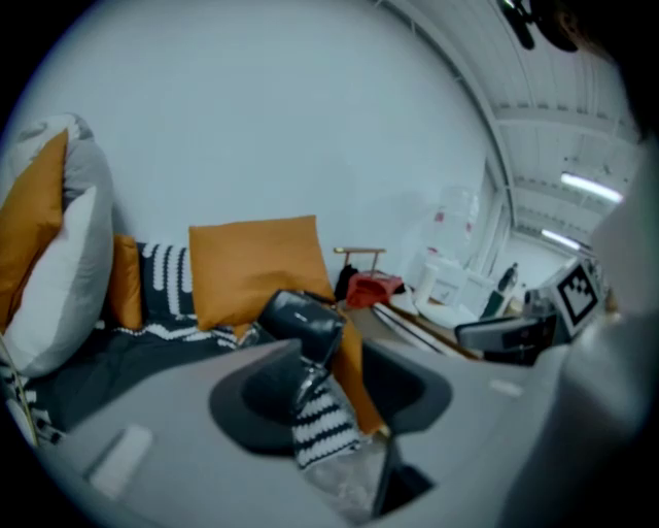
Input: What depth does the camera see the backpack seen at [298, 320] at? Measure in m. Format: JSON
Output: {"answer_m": 0.417}
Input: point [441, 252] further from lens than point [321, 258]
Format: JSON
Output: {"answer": true}
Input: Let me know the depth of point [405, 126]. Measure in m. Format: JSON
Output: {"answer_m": 0.739}
